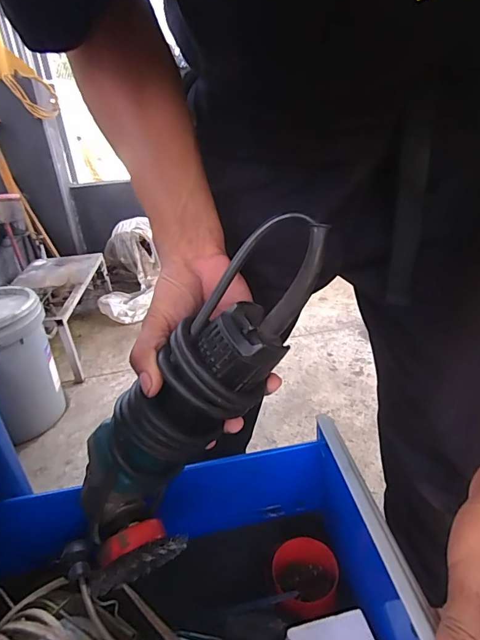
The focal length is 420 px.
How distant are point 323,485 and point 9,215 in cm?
177.3

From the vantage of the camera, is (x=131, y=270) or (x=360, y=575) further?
(x=131, y=270)

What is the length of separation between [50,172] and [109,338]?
101.2 centimetres

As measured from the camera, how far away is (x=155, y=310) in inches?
13.51

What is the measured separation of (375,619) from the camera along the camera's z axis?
1.212ft

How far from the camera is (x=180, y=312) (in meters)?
0.347

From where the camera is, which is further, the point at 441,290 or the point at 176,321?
the point at 441,290

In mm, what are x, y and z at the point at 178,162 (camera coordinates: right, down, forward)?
(-55, -141, 373)

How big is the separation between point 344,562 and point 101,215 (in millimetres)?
2245

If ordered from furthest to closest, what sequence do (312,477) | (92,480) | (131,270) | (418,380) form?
(131,270) → (312,477) → (418,380) → (92,480)

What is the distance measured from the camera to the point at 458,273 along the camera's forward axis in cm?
40.4

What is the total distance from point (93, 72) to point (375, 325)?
39.0cm

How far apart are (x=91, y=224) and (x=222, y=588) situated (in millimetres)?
2185

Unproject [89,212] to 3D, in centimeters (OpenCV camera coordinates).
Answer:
(-82.7, -59.7, 231.2)

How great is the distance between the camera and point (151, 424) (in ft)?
1.059

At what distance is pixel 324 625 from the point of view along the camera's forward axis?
363 mm

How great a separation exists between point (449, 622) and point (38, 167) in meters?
2.339

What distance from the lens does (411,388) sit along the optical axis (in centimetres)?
46.7

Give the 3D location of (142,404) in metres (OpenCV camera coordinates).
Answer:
(-0.074, 0.064, 0.324)

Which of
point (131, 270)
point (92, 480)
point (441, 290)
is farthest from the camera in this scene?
point (131, 270)

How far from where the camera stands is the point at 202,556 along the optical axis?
49.2cm

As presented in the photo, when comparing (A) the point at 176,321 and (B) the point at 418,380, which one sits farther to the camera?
(B) the point at 418,380

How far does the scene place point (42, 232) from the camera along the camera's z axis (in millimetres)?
2073
